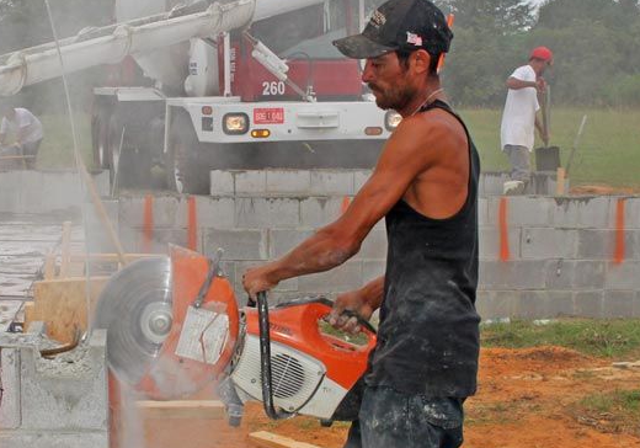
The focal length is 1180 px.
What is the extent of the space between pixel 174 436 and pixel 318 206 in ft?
9.98

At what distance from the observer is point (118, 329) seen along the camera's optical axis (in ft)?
12.4

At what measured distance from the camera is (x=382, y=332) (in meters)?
3.56

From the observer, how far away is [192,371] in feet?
12.2

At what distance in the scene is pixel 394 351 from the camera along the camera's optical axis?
3465 mm

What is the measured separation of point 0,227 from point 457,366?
4095 millimetres

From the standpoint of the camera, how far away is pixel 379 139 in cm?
1116

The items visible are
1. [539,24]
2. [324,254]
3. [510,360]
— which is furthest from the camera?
[539,24]

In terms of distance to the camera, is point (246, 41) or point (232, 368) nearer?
point (232, 368)

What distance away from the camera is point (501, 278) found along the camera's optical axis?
8.97 meters

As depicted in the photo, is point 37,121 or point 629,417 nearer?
point 629,417

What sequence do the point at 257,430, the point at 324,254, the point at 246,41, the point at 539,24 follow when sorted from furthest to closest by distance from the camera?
the point at 539,24, the point at 246,41, the point at 257,430, the point at 324,254

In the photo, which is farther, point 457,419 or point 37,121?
point 37,121

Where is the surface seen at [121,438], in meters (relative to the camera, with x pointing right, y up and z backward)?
(-0.68, -0.74, -4.00)

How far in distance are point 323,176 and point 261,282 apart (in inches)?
252

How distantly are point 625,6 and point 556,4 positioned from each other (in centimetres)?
339

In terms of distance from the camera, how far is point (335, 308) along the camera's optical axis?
3.77 m

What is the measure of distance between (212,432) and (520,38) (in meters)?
41.4

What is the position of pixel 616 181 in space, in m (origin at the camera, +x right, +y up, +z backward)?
(4.21, 0.60, -16.90)

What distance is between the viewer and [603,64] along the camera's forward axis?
4271 cm

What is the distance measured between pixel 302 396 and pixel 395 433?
0.40 m

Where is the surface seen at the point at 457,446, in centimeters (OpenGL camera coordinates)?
(42, -68, -363)

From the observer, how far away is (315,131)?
435 inches
